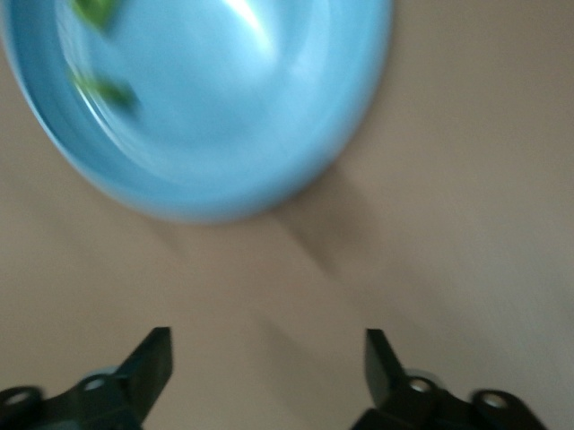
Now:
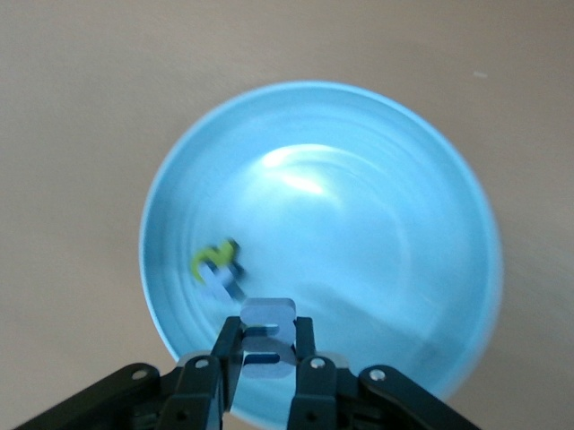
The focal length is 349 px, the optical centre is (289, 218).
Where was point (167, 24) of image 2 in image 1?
out of view
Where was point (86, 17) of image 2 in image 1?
out of view
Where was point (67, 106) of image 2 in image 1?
out of view
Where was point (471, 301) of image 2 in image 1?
[331, 98]
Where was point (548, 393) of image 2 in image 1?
[377, 228]
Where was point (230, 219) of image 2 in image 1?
out of view
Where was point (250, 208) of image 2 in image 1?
out of view
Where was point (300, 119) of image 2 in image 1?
out of view
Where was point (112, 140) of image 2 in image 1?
out of view
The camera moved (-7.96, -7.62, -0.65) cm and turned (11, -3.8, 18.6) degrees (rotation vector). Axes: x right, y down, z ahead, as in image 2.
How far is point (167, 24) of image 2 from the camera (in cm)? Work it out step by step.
In image 1: out of view, so can't triangulate
Depth by eye ≈ 22.3 cm
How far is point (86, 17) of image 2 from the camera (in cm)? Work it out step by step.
In image 1: out of view, so can't triangulate
Depth by eye ≈ 23.4 cm
